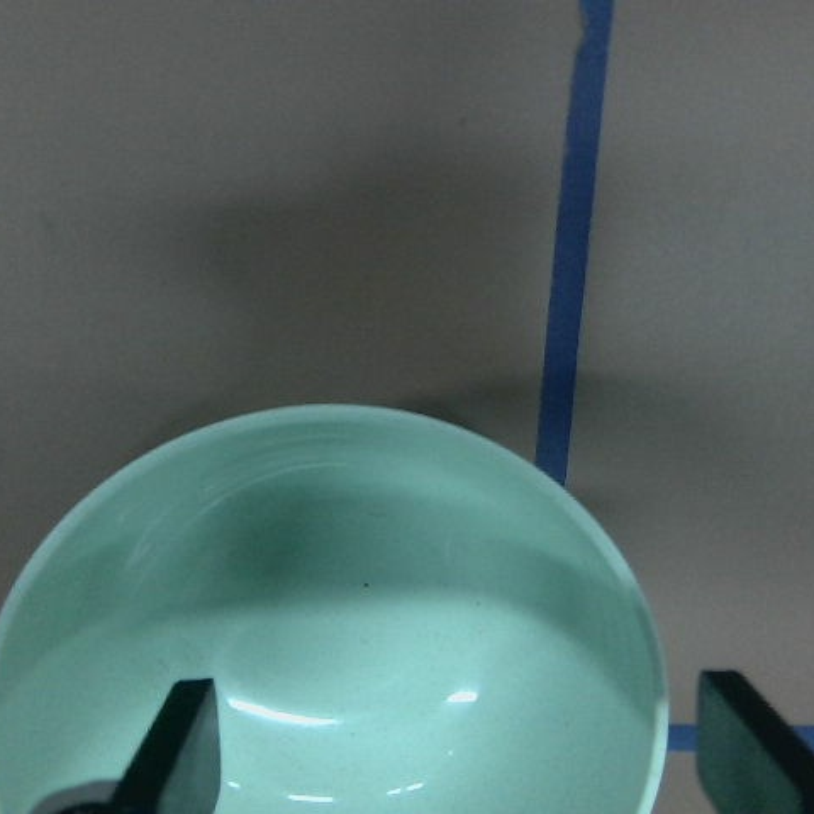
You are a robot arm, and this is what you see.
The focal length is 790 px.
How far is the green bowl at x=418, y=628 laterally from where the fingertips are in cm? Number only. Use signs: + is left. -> 0.5
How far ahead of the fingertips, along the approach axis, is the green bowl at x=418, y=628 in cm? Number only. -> 6.4
